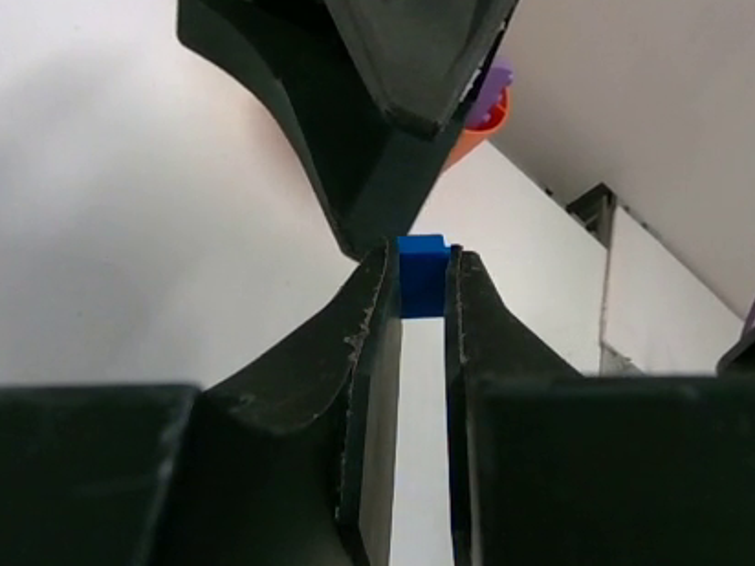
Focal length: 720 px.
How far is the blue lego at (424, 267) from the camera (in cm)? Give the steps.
True span ≈ 1.7 cm
Endpoints: (423, 237), (428, 316)
Apparent span = √((428 - 423)² + (316 - 237)²) = 79 px
Depth = focal length × true span / apparent span = 720 × 1.7 / 79 = 15.5 cm
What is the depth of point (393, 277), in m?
0.131
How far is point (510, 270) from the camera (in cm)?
58.3
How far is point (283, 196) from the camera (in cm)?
46.1
